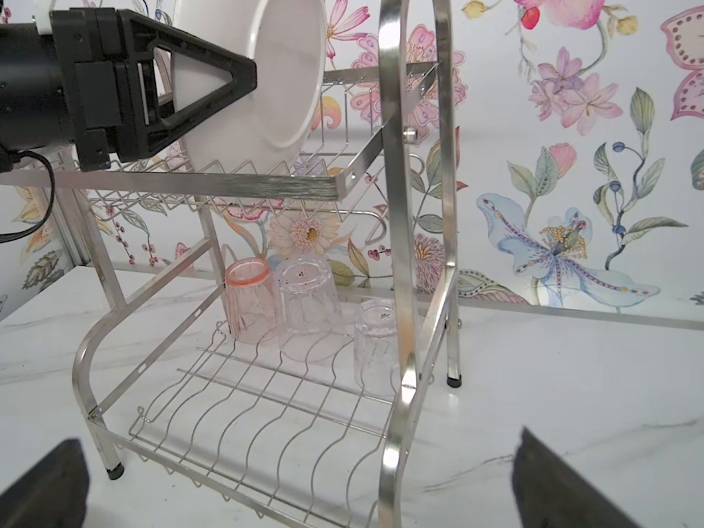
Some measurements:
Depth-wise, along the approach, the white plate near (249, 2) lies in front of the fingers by 0.23 m.
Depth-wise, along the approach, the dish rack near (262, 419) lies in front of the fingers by 0.29 m.
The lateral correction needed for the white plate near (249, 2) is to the left.
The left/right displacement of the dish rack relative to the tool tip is 0.03 m to the left.
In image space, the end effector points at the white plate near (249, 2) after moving up.
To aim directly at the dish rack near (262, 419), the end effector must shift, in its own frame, down.
